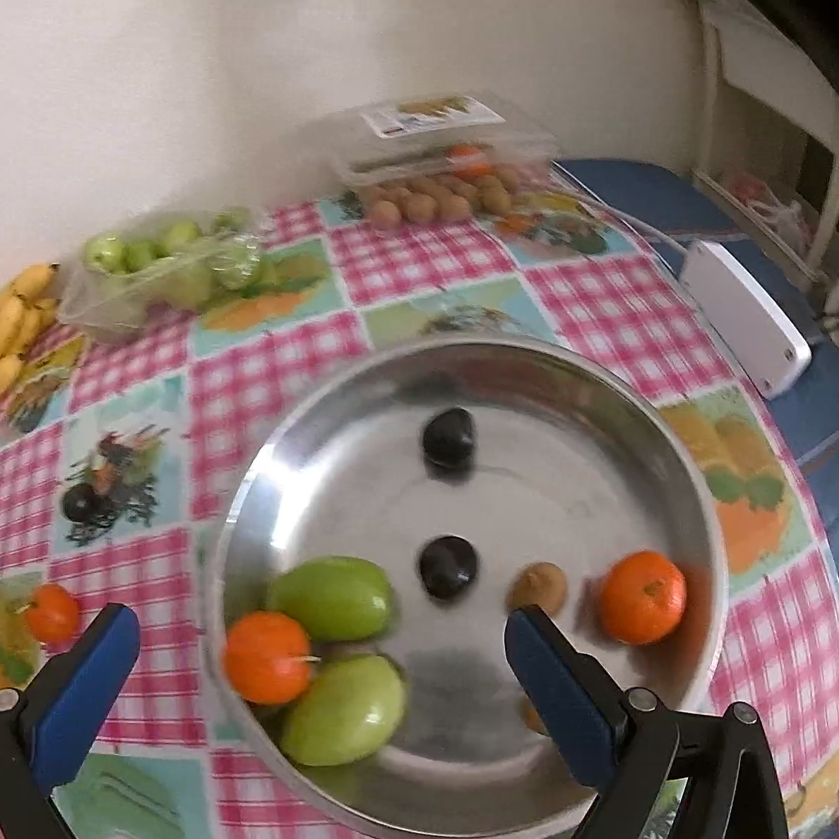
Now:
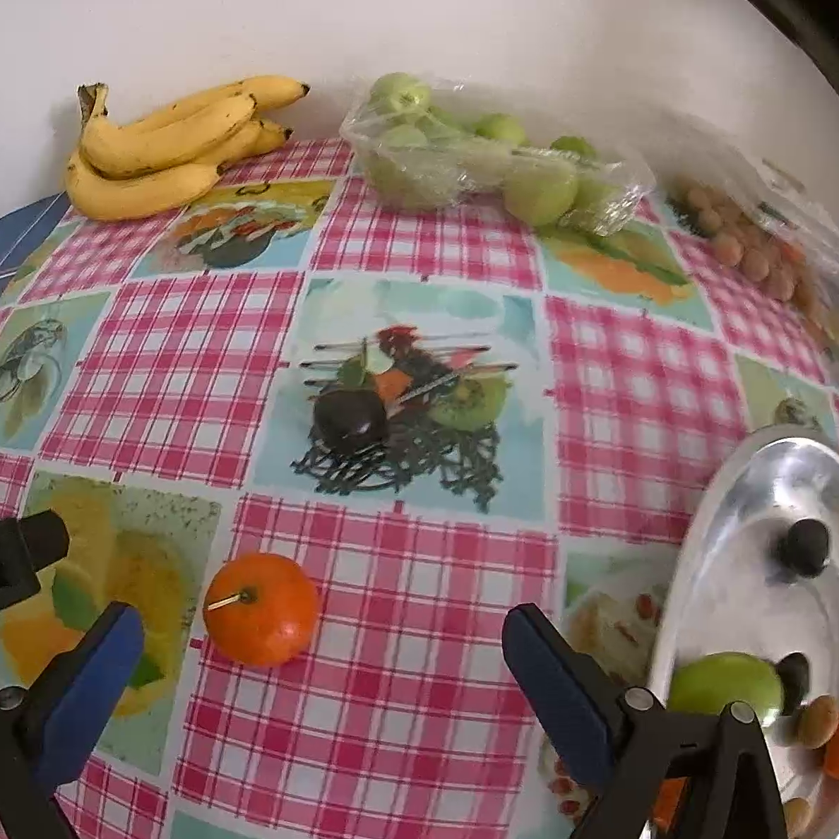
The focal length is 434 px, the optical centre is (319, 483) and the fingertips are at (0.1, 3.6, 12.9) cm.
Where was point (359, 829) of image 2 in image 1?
[127, 733]
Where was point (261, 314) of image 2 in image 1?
[47, 456]
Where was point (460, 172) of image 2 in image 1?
[124, 308]
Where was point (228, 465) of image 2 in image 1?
[42, 549]
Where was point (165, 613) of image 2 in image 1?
[30, 637]
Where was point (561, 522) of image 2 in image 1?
[191, 516]
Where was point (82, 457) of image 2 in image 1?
out of view
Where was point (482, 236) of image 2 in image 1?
[158, 340]
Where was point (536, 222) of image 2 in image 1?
[196, 305]
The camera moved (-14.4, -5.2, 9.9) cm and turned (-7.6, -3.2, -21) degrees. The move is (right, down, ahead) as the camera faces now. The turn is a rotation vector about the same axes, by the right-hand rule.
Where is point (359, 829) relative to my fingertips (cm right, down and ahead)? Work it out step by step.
In image 1: (127, 733)
Lens distortion: too large to triangulate
Depth by eye ≈ 11.2 cm
Right of the camera ≈ 1.4 cm
Down from the camera ≈ 11.7 cm
Offset = (right, down, depth) − fingertips = (1.4, 11.7, 11.2) − (0.1, 3.6, 12.9) = (1.3, 8.1, -1.7) cm
Between the fingers? no
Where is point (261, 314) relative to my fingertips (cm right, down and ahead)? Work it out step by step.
In image 1: (47, 456)
Lens distortion: too large to triangulate
Depth by eye ≈ 20.2 cm
Right of the camera ≈ -2.9 cm
Down from the camera ≈ -8.4 cm
Offset = (right, down, depth) − fingertips = (-2.9, -8.4, 20.2) − (0.1, 3.6, 12.9) = (-3.0, -12.0, 7.3) cm
Between the fingers? no
